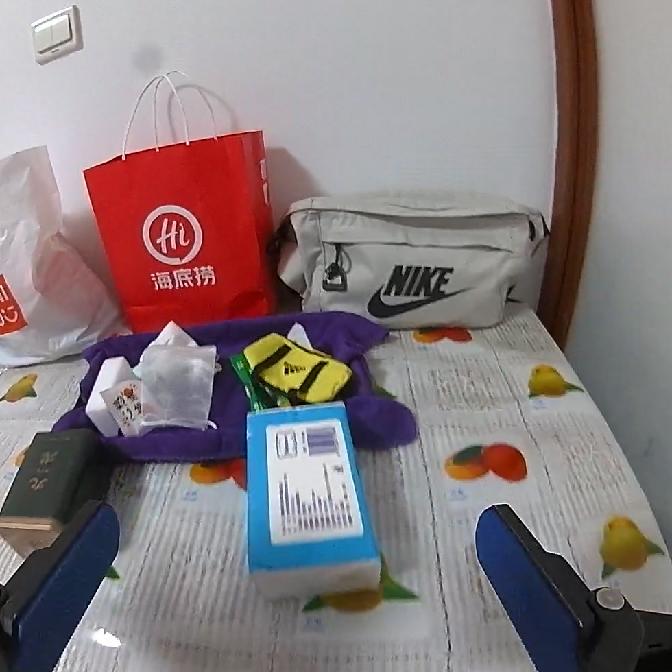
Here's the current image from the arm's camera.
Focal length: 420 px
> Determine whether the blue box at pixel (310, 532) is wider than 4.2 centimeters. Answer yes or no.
yes
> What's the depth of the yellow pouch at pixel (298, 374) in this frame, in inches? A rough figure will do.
17
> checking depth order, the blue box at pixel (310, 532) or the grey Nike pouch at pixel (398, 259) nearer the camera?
blue box
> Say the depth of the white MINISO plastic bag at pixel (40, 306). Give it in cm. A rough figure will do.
51
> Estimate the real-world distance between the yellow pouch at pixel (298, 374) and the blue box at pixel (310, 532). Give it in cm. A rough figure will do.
19
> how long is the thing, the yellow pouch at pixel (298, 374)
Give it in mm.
108
